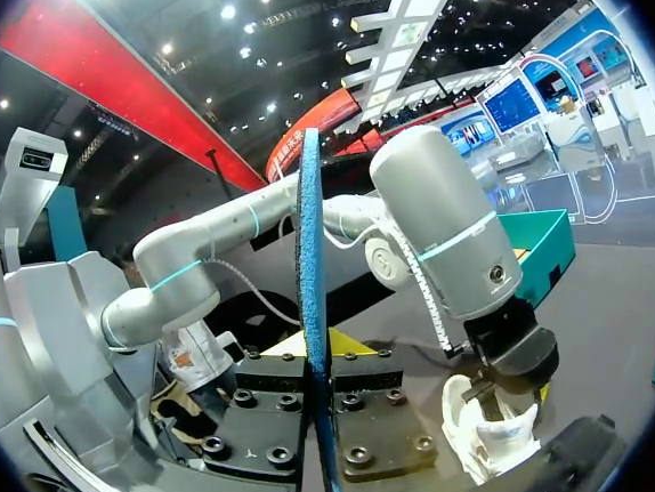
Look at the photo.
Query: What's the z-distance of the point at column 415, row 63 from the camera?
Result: roughly 5.7m
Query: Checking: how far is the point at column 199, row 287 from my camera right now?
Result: roughly 0.4m
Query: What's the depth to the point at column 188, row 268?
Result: roughly 0.4m
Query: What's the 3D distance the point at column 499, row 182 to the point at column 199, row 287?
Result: roughly 6.4m
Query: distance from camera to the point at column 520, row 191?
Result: roughly 4.0m
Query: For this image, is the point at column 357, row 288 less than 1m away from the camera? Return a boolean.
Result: false
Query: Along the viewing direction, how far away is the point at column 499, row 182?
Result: roughly 4.7m
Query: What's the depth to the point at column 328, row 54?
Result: roughly 4.7m
